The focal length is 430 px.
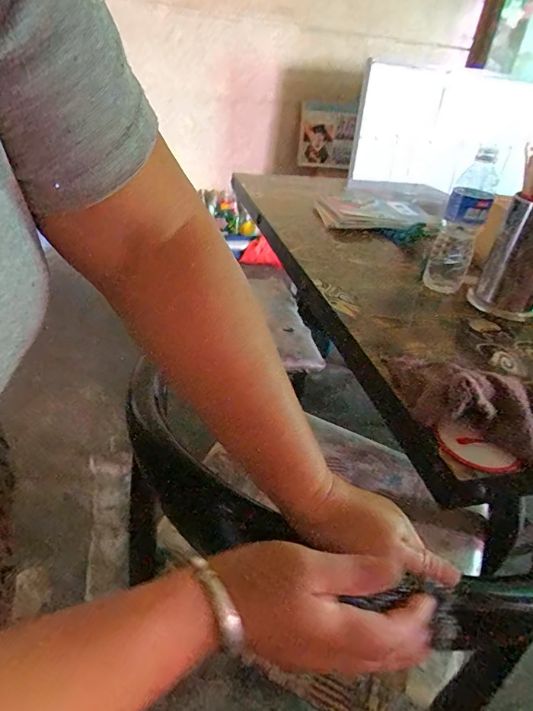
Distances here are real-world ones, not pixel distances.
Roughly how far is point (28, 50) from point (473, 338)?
0.625m

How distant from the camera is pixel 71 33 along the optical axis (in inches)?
6.88

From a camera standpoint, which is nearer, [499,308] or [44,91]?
[44,91]

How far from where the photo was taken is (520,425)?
0.433m

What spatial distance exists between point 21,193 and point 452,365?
1.559ft

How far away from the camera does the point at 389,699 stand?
50.7cm

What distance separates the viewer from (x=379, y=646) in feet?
0.757

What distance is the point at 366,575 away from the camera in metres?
0.244

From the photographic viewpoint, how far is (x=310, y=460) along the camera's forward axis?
0.279 meters

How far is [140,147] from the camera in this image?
0.212m

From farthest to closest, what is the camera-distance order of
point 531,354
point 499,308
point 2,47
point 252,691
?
point 252,691 > point 499,308 > point 531,354 > point 2,47

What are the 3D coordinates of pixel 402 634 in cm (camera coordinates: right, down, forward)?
(7.6, 15.7, 24.0)

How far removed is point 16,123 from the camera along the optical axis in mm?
181

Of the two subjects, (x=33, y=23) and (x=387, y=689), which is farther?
(x=387, y=689)

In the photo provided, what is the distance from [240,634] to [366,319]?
0.488 m

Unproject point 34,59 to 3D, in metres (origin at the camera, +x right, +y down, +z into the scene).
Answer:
(-0.092, -0.118, 0.170)

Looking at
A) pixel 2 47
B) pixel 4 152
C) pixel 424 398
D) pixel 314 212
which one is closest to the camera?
pixel 2 47

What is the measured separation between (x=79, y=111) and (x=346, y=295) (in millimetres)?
552

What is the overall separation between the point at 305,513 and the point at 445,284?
60.2cm

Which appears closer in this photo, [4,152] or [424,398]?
[4,152]

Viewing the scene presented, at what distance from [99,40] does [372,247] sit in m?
0.830

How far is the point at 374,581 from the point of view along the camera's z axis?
0.794ft

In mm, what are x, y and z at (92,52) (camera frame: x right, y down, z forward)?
(-75, -131, 184)
